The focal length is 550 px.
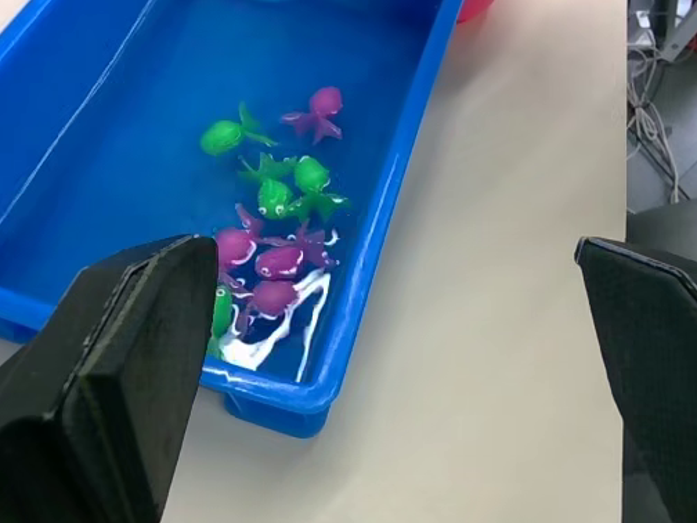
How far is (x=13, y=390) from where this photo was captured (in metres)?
0.06

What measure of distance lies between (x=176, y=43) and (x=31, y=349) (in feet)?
1.00

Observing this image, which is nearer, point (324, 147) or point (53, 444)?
point (53, 444)

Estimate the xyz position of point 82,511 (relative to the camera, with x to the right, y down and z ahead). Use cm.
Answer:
(-3.1, 2.9, 6.3)

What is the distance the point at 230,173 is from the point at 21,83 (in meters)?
0.10

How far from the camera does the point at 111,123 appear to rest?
295 millimetres

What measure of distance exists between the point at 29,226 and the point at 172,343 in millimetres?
230

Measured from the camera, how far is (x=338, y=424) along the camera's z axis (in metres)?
0.25

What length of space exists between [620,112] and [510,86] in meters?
0.08

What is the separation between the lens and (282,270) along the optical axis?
25.5 cm

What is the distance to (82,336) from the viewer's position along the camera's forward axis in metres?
0.06

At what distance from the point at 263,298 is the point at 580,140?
24.1 cm

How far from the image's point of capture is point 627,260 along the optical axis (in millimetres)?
83

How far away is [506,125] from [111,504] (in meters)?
0.34

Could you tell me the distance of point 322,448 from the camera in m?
0.25

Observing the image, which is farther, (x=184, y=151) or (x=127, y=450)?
(x=184, y=151)

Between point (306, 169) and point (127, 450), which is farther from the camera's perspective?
point (306, 169)

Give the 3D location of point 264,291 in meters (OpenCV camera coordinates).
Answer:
(-0.038, 0.014, 0.249)

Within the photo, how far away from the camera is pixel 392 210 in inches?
8.76

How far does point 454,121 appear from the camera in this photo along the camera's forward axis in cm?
34.9

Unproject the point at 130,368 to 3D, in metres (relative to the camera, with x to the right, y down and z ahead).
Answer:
(-0.024, 0.012, 0.061)
